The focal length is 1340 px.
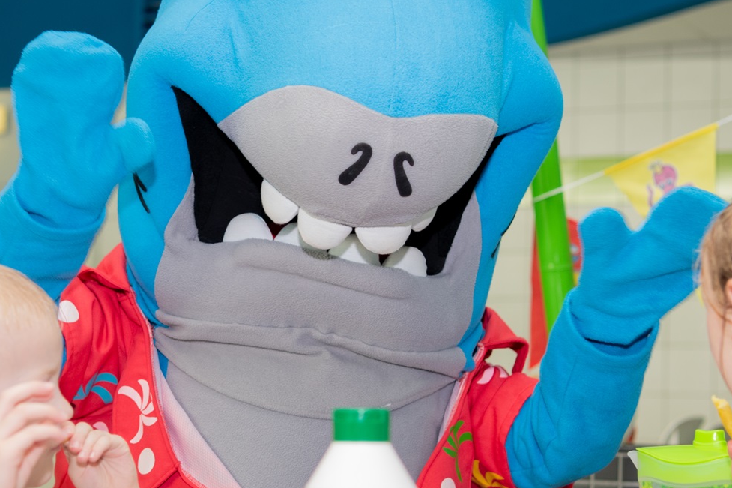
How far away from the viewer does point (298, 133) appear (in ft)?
4.47

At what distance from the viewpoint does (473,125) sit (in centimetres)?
140

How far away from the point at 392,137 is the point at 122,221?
36cm

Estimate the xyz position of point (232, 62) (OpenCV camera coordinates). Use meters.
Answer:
(-0.14, -0.19, 1.42)

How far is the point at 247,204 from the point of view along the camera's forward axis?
1.48 metres

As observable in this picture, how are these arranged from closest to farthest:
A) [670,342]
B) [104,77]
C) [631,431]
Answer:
[104,77], [631,431], [670,342]

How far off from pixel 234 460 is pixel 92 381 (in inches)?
8.1

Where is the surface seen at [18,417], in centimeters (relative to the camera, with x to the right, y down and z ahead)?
(-24, 12, 90)

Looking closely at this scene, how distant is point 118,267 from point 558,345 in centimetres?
52

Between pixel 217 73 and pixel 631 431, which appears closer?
pixel 217 73

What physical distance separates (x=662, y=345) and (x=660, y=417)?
0.25 m

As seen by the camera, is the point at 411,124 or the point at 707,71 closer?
the point at 411,124

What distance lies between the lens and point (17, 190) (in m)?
1.38

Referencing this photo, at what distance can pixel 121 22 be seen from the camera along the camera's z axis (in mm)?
4720

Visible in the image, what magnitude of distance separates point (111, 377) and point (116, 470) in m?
0.41

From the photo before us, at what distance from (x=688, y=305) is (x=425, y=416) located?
3160 millimetres

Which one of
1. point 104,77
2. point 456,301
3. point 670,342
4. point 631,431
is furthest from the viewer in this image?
point 670,342

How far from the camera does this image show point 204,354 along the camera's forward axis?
1.47 metres

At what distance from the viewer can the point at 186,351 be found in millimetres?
1485

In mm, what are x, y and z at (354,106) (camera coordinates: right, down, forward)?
(-12, -138, 1356)

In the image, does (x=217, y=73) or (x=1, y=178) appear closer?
(x=217, y=73)

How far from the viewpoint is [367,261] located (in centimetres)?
147

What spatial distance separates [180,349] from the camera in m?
1.49
